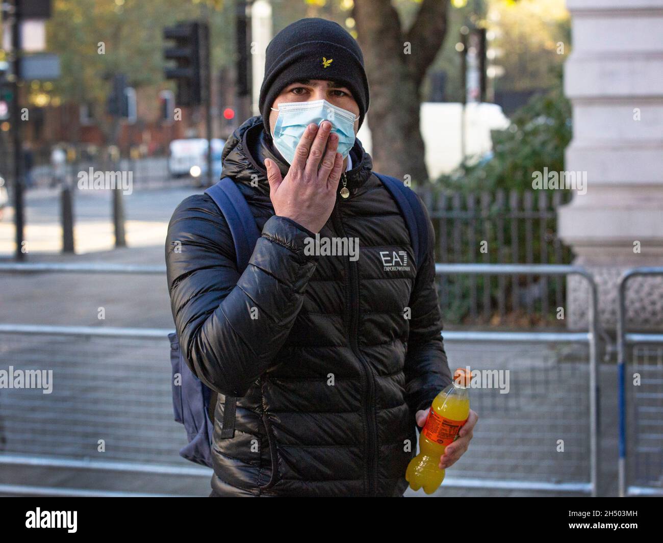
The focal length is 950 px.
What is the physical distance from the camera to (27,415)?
557 centimetres

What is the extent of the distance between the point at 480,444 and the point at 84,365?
2308 millimetres

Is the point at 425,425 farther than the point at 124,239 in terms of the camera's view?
No

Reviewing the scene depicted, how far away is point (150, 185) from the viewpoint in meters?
41.7

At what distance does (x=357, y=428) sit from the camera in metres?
2.32

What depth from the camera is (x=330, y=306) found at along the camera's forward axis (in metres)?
2.31

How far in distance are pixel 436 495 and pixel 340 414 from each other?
3203 millimetres

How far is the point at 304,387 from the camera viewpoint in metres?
2.27

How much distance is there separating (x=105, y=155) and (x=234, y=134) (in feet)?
146

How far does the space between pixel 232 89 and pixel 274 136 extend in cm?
5694

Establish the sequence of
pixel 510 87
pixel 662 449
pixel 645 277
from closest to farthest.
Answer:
pixel 662 449, pixel 645 277, pixel 510 87

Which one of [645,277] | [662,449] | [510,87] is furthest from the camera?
[510,87]

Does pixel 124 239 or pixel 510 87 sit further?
pixel 510 87

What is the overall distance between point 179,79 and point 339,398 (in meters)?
12.0

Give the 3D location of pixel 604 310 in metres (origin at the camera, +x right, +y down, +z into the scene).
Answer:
(2.66, 0.38, 9.27)

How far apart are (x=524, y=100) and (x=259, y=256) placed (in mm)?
26049

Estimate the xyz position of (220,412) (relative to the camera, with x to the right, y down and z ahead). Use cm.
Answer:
(-27, 35, 235)

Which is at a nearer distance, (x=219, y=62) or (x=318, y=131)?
(x=318, y=131)

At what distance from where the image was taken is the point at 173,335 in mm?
2592

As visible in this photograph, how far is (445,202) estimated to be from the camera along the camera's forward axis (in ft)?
33.2

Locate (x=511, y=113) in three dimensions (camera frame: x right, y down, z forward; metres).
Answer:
(4.86, -4.26, 25.62)

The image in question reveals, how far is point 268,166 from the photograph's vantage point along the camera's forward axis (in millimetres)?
2182

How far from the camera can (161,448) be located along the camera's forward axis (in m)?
5.49
